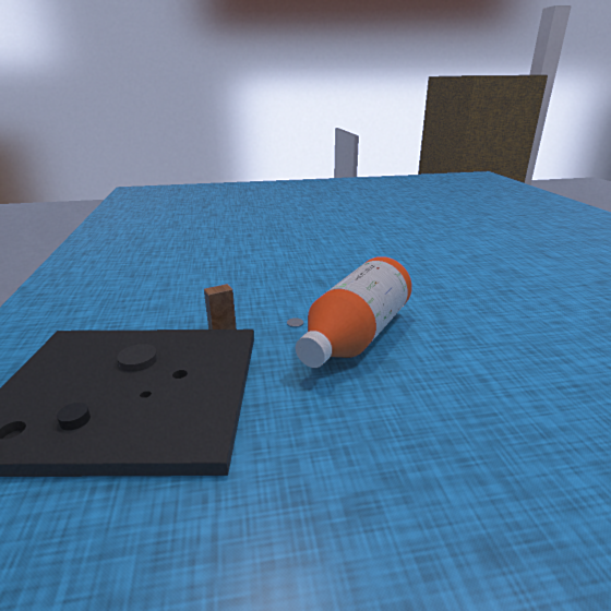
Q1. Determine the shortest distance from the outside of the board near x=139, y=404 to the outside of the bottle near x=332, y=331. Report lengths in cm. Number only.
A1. 4.9

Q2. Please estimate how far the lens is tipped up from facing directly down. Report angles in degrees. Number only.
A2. 63

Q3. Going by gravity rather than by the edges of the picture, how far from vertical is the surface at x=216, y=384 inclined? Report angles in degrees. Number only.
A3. 90

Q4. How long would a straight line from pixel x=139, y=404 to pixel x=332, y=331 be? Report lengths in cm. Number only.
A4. 17.3

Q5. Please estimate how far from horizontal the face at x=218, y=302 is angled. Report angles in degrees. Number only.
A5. 90

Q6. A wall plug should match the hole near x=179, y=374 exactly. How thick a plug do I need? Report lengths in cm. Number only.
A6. 1.3

